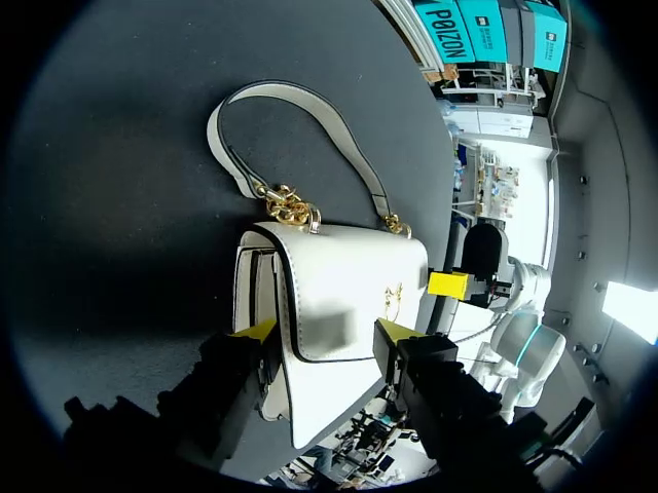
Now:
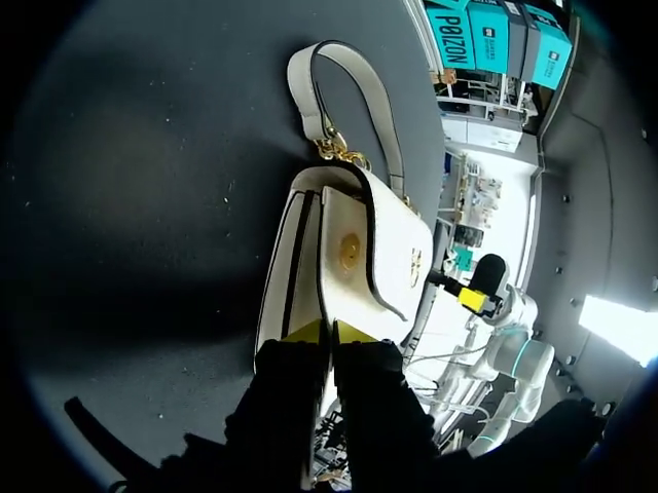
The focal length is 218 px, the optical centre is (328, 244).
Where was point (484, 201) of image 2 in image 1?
[503, 190]
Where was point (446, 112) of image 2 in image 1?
[456, 104]
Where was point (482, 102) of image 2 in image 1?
[490, 89]
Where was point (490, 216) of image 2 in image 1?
[511, 205]
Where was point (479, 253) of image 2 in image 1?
hidden
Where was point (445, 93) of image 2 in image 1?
[452, 86]
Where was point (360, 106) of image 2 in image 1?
[332, 154]
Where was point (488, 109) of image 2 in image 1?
[497, 96]
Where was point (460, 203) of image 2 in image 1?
[479, 195]
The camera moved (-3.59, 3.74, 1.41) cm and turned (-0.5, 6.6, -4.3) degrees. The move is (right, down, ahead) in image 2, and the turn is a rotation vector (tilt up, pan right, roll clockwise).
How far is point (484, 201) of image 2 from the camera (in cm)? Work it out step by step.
In image 1: (503, 190)
Lens distortion: too large to triangulate
Estimated depth ≈ 387.7 cm
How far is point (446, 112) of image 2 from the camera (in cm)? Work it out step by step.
In image 1: (456, 104)
Lens distortion: too large to triangulate
Estimated depth ≈ 289.4 cm
